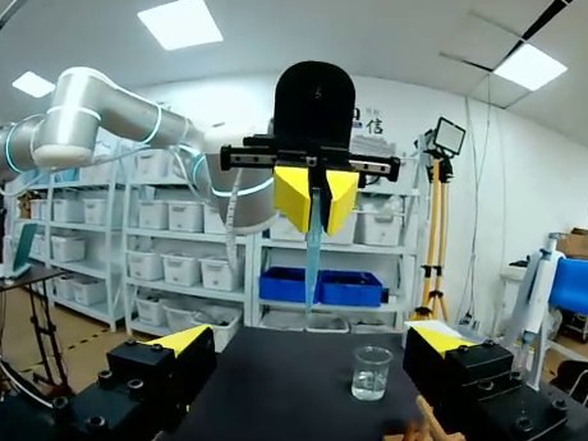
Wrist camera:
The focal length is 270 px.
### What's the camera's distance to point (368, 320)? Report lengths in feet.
7.2 ft

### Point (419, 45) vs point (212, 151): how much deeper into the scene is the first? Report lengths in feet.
4.5 ft

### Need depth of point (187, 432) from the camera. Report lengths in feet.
0.9 ft

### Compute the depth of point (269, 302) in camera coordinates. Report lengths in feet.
6.0 ft

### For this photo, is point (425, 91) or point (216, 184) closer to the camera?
point (216, 184)

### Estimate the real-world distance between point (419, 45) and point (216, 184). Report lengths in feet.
7.5 ft

